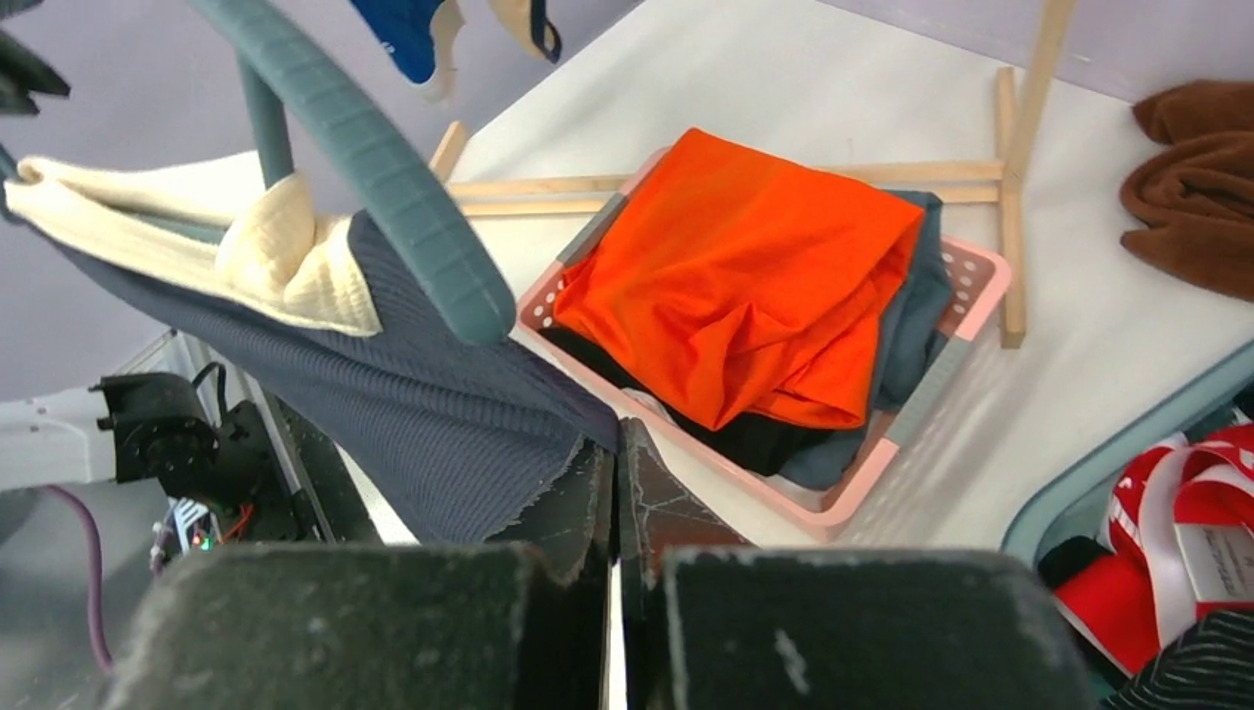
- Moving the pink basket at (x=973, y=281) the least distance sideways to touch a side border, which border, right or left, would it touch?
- Right
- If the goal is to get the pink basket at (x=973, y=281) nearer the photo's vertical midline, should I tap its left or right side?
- Right
